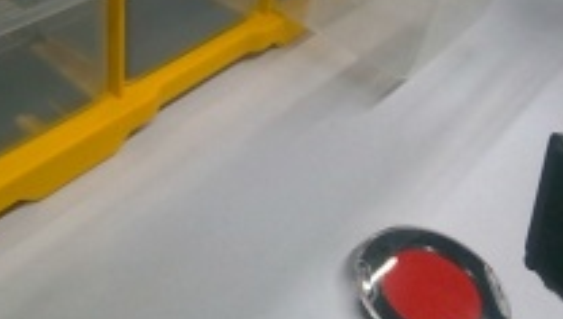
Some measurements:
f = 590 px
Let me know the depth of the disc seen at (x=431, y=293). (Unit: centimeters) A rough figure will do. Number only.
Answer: 26
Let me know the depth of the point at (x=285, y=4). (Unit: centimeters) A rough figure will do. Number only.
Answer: 36
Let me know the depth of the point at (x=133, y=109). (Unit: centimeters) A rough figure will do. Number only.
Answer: 28
